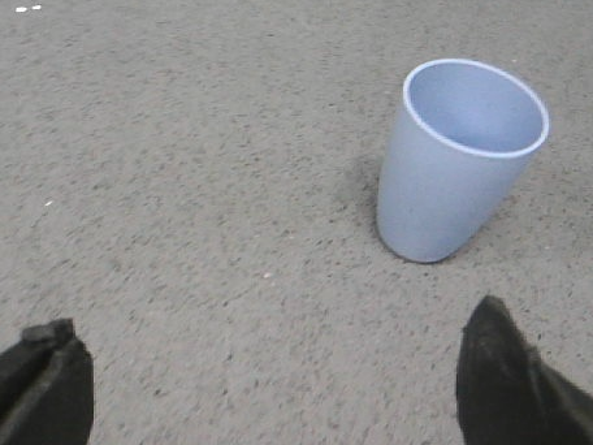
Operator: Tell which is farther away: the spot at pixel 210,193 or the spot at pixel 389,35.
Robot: The spot at pixel 389,35 sits farther back.
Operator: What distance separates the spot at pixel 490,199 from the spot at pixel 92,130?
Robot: 26.4 cm or so.
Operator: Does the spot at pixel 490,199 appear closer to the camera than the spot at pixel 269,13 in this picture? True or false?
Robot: true
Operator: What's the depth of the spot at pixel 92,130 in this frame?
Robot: It's about 43.5 cm away.
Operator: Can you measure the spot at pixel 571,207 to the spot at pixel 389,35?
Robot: Somewhere around 22.2 cm.
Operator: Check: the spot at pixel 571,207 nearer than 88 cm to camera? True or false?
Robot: true
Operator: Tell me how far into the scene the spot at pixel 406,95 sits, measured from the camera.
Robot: I'd say 33.2 cm.
